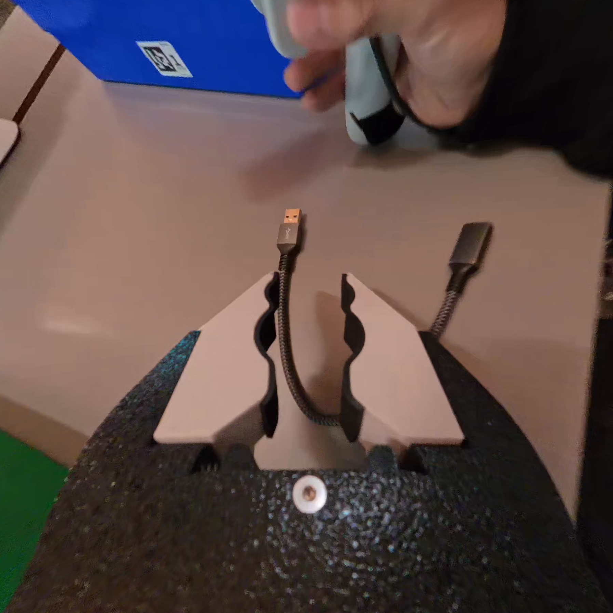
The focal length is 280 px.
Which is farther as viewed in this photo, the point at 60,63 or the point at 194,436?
the point at 60,63

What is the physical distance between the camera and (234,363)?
0.272 feet

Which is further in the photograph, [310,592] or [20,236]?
[20,236]

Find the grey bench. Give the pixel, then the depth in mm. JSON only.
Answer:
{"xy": [143, 197], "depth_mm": 259}

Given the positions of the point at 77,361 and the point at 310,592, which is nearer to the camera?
the point at 310,592

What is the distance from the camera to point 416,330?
0.094 m

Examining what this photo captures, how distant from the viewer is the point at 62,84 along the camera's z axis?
34.3 cm

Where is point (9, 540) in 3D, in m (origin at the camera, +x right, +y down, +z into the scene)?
(-0.133, 0.105, 0.126)

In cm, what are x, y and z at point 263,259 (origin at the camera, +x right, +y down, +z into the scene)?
(-3.2, -3.6, 20.9)

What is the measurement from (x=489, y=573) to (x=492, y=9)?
19.9 centimetres

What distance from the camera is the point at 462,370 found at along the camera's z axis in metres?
0.080

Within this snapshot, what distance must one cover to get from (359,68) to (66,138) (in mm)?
338

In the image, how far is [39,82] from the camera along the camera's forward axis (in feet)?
1.173

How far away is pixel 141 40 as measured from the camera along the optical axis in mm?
241

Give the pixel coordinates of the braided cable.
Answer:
(285, 335)

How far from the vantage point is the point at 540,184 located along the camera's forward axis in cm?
17.3

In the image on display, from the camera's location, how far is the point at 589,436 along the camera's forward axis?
168 mm

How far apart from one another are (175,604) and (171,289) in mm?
212

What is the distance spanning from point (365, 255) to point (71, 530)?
179 millimetres
